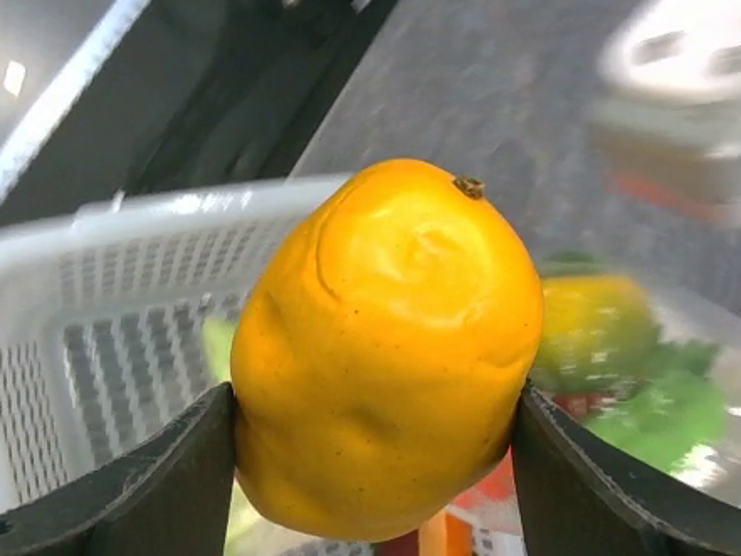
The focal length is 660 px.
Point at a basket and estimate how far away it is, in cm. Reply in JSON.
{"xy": [27, 367], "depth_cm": 34.0}
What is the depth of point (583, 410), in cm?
30.1
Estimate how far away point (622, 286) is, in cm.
30.7
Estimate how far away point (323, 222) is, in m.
0.13
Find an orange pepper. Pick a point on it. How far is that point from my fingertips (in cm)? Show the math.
Where the fingertips would meet: pixel (376, 407), depth ≈ 14.9 cm
Orange pepper: pixel (388, 340), depth ≈ 11.7 cm
Ahead = object depth − fingertip depth = 11.7 − 14.9 = -3.2 cm
Right of the fingertips ≈ 0.3 cm
Down from the fingertips ≈ -1.6 cm
Straight-line distance = √(ahead² + right² + down²) = √((-3.2)² + 0.3² + (-1.6)²) = 3.6 cm
